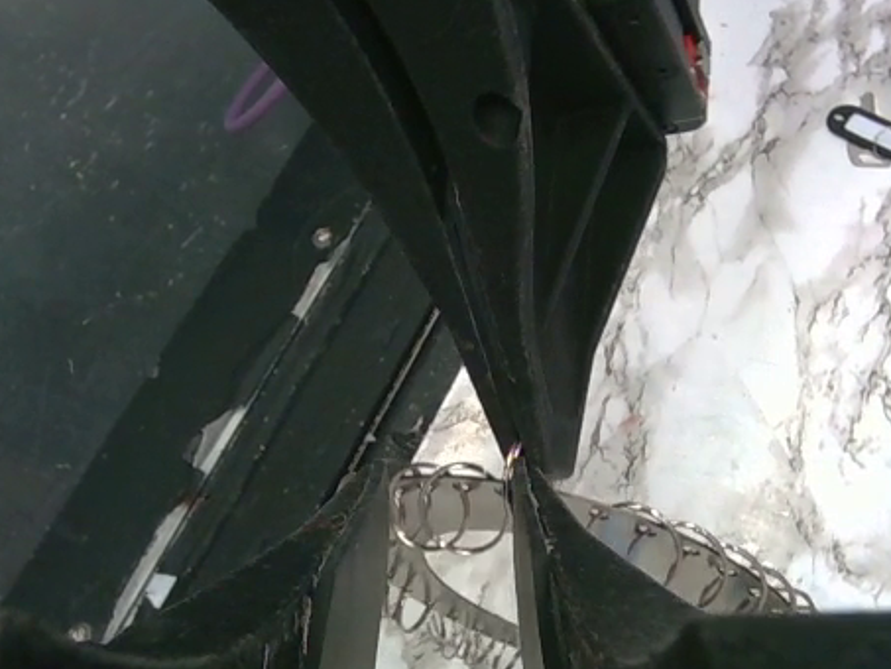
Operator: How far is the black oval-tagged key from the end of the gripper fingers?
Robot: 40.2 cm
